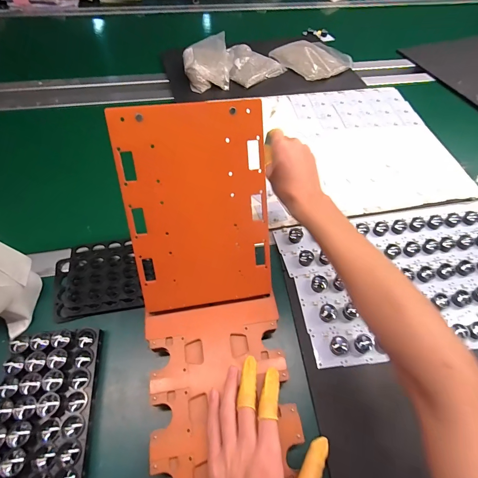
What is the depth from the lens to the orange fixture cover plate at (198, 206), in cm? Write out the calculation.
Opposite edges: (186, 102), (186, 309)
Real span across the line of sight ≈ 23.9 cm
Apparent span = 309 - 102 = 207 px
Focal length ≈ 290 px
Depth = focal length * real span / apparent span = 290 * 23.9 / 207 = 33.5 cm
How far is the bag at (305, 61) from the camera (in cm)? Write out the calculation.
Opposite edges: (268, 54), (352, 63)
Real span across the line of sight ≈ 22.9 cm
Apparent span = sqrt((352 - 268)^2 + (63 - 54)^2) = 84 px
Depth = focal length * real span / apparent span = 290 * 22.9 / 84 = 79.1 cm
